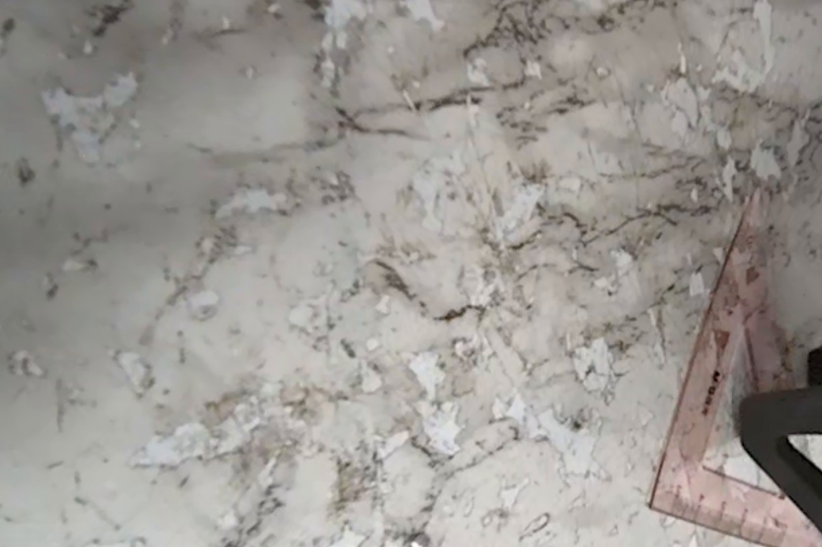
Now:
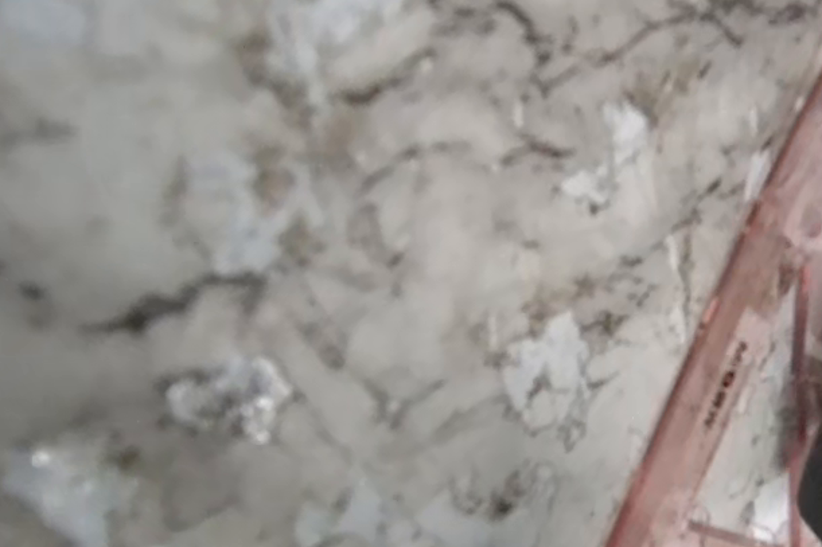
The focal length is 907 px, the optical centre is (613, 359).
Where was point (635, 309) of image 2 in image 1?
[635, 342]
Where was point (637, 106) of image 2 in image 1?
[627, 250]
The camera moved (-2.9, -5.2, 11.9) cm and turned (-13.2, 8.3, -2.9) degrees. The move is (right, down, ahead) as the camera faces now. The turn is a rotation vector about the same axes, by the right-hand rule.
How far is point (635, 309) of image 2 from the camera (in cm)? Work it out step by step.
Same point in image 1: (635, 342)
Lens distortion: small
Corrected for the turn = (635, 342) rotated by (13.2, -8.3, 2.9) degrees = (507, 125)
Disparity in y = 125 − 309 = -184 px
Pixels from centre = 125 − 359 = -234 px
Depth = (focal length × move down − pixels from centre × move ahead) / disparity = (907 × (-5.2) − (-234) × 11.9) / (-184) = (-4716.4 − (-2784.6)) / (-184) = -1931.8 / (-184) = 10.5 cm
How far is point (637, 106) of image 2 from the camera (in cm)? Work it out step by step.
Same point in image 1: (627, 250)
Lens distortion: small, but non-square pixels can throw off triangulation
Estimated depth ≈ 9.6 cm
